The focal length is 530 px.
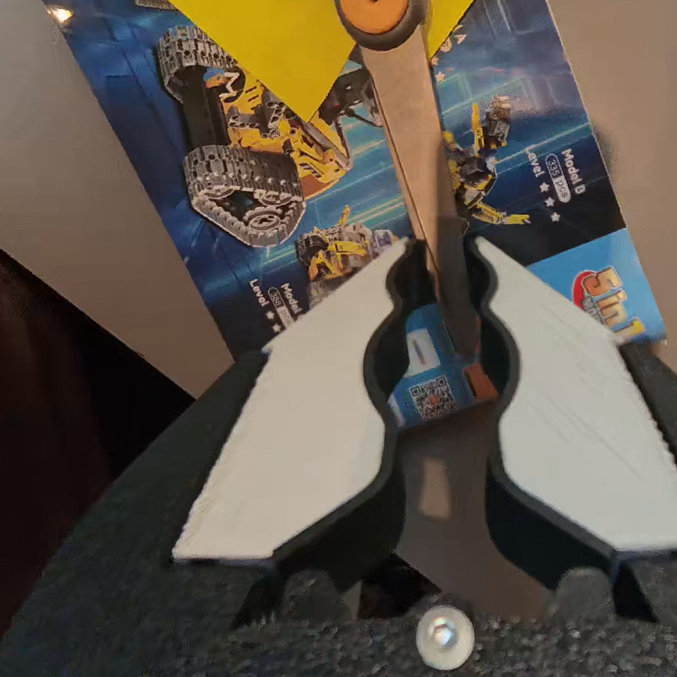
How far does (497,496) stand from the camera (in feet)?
0.239

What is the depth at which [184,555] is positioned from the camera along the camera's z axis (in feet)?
0.230

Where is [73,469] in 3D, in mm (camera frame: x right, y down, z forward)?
(-86, 43, 207)

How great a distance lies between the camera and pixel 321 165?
0.153 metres

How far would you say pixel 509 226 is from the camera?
0.141 m

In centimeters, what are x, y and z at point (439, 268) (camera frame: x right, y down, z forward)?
(2.9, -2.0, 14.2)

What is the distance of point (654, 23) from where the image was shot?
0.388ft

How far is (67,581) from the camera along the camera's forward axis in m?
0.070

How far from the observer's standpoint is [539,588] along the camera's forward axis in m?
0.179

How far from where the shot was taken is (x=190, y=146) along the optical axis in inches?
6.42

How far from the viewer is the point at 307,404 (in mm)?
88
